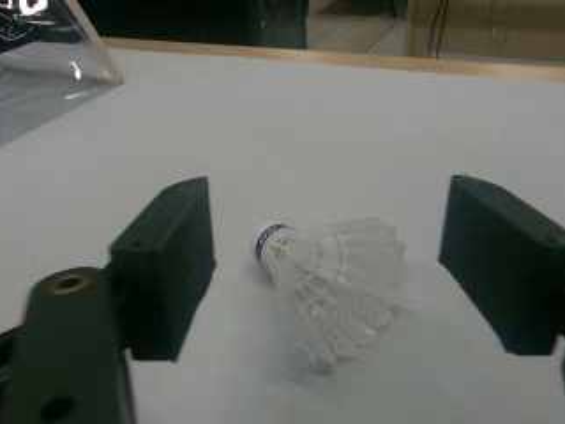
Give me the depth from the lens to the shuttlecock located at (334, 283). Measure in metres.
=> roughly 0.196 metres
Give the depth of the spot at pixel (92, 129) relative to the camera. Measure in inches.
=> roughly 14.6 inches
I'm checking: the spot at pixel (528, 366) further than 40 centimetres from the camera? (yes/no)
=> no
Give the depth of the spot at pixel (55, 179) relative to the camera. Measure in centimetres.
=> roughly 30.9 centimetres
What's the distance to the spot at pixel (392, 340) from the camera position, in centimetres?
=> roughly 17.3 centimetres
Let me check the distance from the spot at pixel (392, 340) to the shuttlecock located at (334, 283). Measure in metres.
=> roughly 0.039 metres
